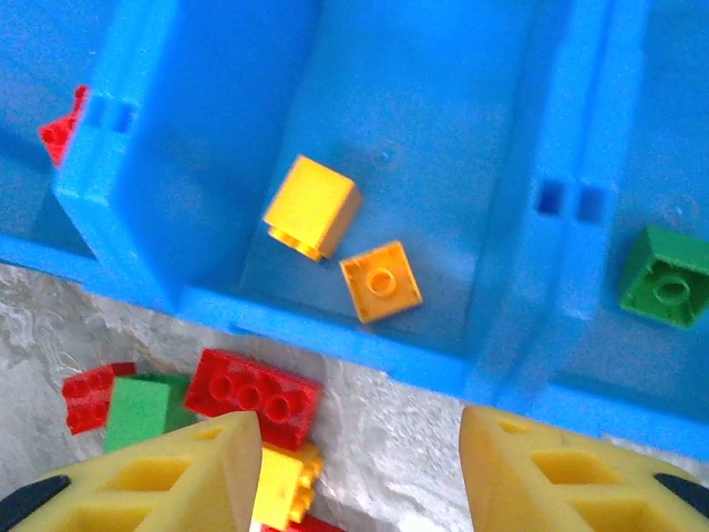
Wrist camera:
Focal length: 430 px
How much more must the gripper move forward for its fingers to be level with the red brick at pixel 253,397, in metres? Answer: That'd be 0.103 metres.
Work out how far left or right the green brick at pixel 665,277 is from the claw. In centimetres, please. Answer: 13.6 centimetres to the right, approximately.
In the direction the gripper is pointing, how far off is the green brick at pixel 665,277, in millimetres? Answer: 99 millimetres in the pointing direction.
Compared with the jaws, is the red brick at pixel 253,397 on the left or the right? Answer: Should be left.
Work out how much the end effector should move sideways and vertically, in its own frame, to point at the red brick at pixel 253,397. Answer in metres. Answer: Move 0.053 metres to the left and 0.083 metres down.
